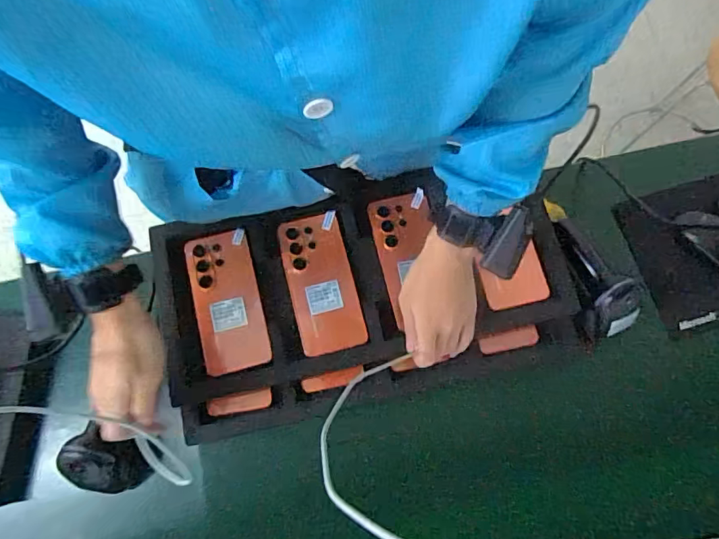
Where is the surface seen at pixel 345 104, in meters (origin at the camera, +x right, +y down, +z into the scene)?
(-0.009, -0.106, 0.307)

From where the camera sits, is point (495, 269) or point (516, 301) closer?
point (495, 269)

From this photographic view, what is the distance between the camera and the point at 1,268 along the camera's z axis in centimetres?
138.1

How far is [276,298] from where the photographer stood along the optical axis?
1.880 ft

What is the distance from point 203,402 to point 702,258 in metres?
0.66

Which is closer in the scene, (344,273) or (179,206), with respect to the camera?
(179,206)

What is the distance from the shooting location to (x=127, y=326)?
43.5 centimetres

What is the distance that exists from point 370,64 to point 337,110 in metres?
0.05

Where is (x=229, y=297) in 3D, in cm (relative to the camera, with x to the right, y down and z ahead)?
(-15.7, 3.4, 57.1)

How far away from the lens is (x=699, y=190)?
2.079 ft

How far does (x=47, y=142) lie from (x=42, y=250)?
8.9 cm

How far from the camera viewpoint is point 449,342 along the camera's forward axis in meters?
0.52

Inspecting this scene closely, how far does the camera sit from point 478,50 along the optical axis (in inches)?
10.61

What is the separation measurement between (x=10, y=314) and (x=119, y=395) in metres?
0.31

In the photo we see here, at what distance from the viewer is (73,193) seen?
0.41 metres

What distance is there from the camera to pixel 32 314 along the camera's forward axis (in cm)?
41.8

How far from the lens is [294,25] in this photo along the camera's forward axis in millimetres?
242

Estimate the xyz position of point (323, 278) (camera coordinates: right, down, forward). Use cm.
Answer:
(-4.5, 1.1, 57.8)

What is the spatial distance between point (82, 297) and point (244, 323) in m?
0.18

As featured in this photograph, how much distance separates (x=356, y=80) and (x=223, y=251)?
0.36 metres

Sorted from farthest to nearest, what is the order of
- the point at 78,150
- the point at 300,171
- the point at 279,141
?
the point at 300,171 > the point at 78,150 > the point at 279,141

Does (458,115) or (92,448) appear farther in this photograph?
(92,448)

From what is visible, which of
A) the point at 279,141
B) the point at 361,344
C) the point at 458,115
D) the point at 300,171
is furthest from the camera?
the point at 361,344
